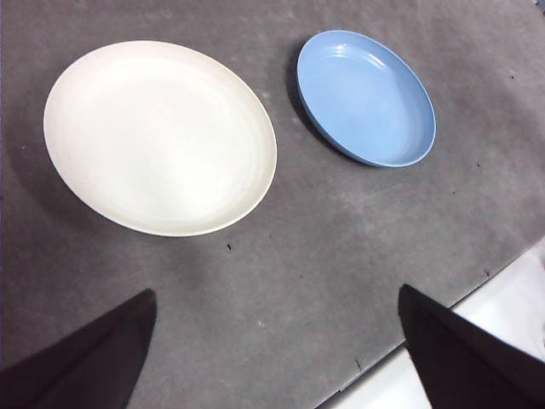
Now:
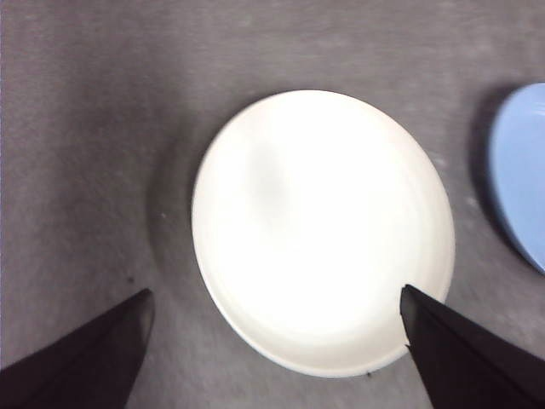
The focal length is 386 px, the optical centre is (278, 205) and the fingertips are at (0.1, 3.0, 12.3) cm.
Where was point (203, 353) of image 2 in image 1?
[74, 246]
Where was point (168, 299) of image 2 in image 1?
[37, 208]
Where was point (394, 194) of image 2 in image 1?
[229, 117]
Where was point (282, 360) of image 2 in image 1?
[148, 230]
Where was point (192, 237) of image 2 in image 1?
[52, 161]
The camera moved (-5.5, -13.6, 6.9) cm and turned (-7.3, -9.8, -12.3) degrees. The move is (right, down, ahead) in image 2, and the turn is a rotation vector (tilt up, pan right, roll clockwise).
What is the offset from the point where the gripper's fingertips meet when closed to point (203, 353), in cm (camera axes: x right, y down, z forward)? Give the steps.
In image 1: (74, 246)
Lens distortion: small
With the camera's turn undone = (74, 246) rotated by (7.3, 9.8, 12.3) degrees = (153, 161)
Disparity in y = 161 - 353 = -192 px
Pixels from centre = 161 - 205 = -44 px
Depth = (focal length × move down - pixels from centre × move ahead) / disparity = (386 × (-13.6) - (-44) × 6.9) / (-192) = (-5249.6 - (-303.6)) / (-192) = -4946 / (-192) = 25.8 cm
Right of the camera = (x - centre x) × depth / focal length = (203 - 278) × 25.8 / 386 = -5.0 cm
Down from the camera = (y - centre y) × depth / focal length = (353 - 205) × 25.8 / 386 = 9.9 cm
From the fingertips = (right, down, depth) - fingertips = (-5.0, 9.9, 25.8) - (0.1, 3.0, 12.3) = (-5.1, 6.9, 13.5) cm
Would closing now pinch that exact spot? no
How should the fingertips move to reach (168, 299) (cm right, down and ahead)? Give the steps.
In image 1: (37, 208)
Lens distortion: small
With the camera's turn undone = (37, 208) rotated by (7.3, 9.8, 12.3) degrees = (127, 119)
Disparity in y = 119 - 299 = -180 px
Pixels from centre = 119 - 205 = -86 px
Depth = (focal length × move down - pixels from centre × move ahead) / disparity = (386 × (-13.6) - (-86) × 6.9) / (-180) = (-5249.6 - (-593.4)) / (-180) = -4656.2 / (-180) = 25.9 cm
Right of the camera = (x - centre x) × depth / focal length = (168 - 278) × 25.9 / 386 = -7.4 cm
Down from the camera = (y - centre y) × depth / focal length = (299 - 205) × 25.9 / 386 = 6.3 cm
From the fingertips = (right, down, depth) - fingertips = (-7.4, 6.3, 25.9) - (0.1, 3.0, 12.3) = (-7.5, 3.3, 13.6) cm
Would closing now pinch that exact spot? no
